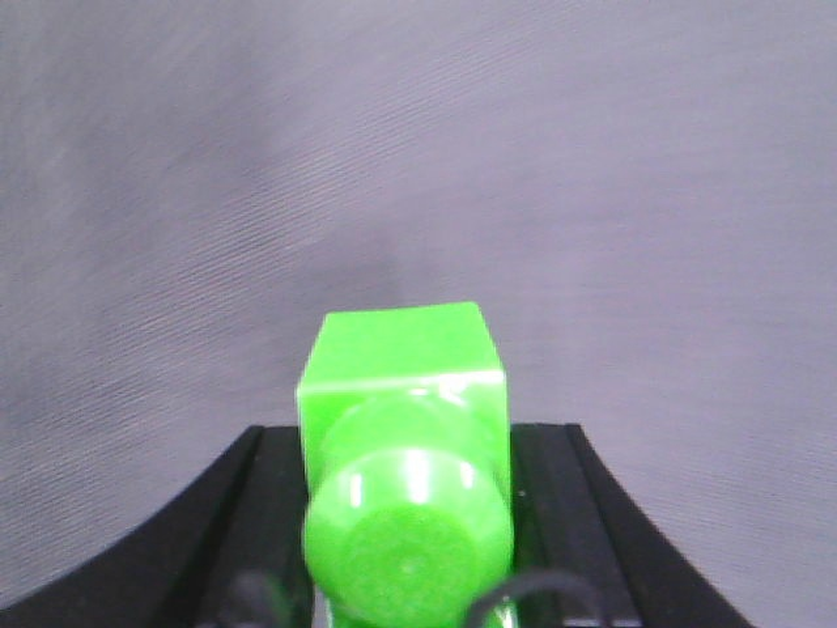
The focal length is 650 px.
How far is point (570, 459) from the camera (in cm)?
9.7
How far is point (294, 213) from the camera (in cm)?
18.5
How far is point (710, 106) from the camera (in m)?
0.19
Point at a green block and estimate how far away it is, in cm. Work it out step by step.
Location: (402, 389)
Opposite edges: (307, 472), (508, 462)
Apparent size = sqrt((508 - 307)^2 + (472 - 462)^2) = 201 px
True size: about 2.9 cm
Distance from the camera = focal length * true size / apparent size = 650 * 2.9 / 201 = 9.4 cm
